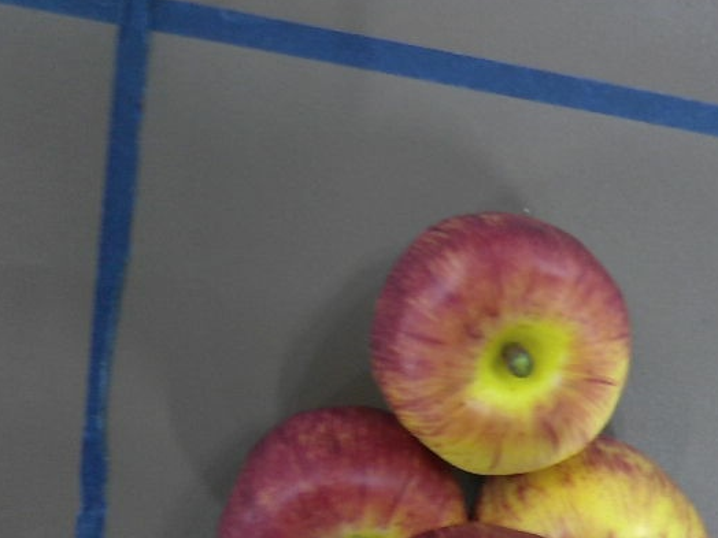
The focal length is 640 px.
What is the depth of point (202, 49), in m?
0.19
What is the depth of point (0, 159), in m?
0.19
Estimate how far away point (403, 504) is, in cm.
16.4
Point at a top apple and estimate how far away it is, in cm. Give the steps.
Pixel: (502, 334)
Edge pixels: (407, 248), (595, 436)
Span in pixels = √((595 − 407)² + (436 − 248)²) = 266 px
Actual span ≈ 6.7 cm
Depth = focal length × actual span ÷ span in pixels = 640 × 6.7 ÷ 266 = 16.1 cm
